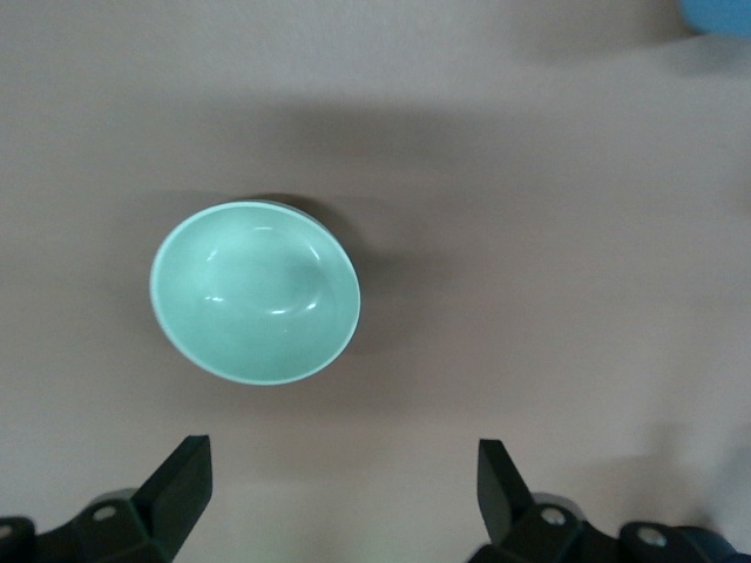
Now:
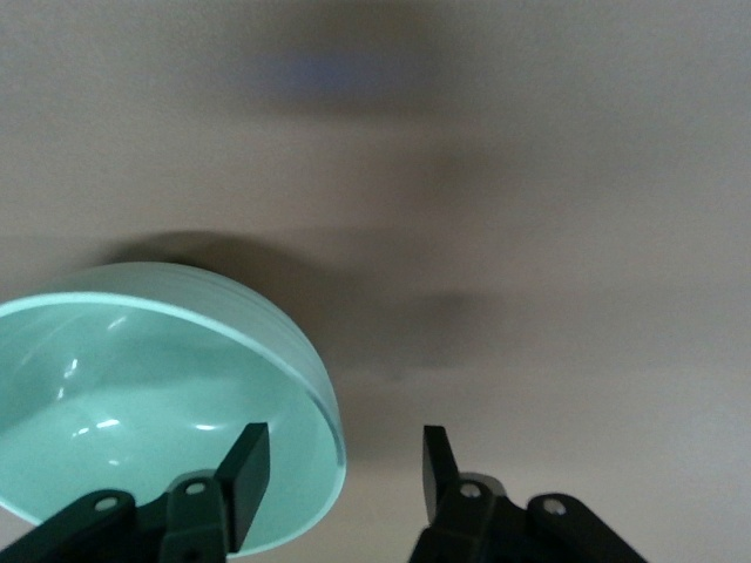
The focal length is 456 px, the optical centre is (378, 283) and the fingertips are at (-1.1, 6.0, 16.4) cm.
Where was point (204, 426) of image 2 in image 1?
[276, 311]
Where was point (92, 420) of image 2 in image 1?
[211, 293]
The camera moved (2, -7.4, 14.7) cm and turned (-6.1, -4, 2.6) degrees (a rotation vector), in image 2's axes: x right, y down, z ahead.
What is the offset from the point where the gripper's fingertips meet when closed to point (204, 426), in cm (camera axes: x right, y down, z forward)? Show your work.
Match in image 1: (276, 311)
Lens distortion: small
Without the rotation = (276, 311) rotated by (6.1, 4, -2.6) degrees = (309, 266)
Disparity in y = 266 - 426 = -160 px
Pixels from centre = 266 - 283 = -17 px
Depth = (focal length × move down - pixels from centre × move ahead) / disparity = (456 × (-7.4) - (-17) × 14.7) / (-160) = (-3374.4 - (-249.9)) / (-160) = -3124.5 / (-160) = 19.5 cm
Right of the camera = (x - centre x) × depth / focal length = (204 - 378) × 19.5 / 456 = -7.4 cm
Down from the camera = (y - centre y) × depth / focal length = (426 - 283) × 19.5 / 456 = 6.1 cm
Offset = (right, down, depth) - fingertips = (-7.4, 6.1, 19.5) - (-1.1, 6.0, 16.4) = (-6.3, 0.1, 3.1) cm
Is that point where the fingertips would close? no
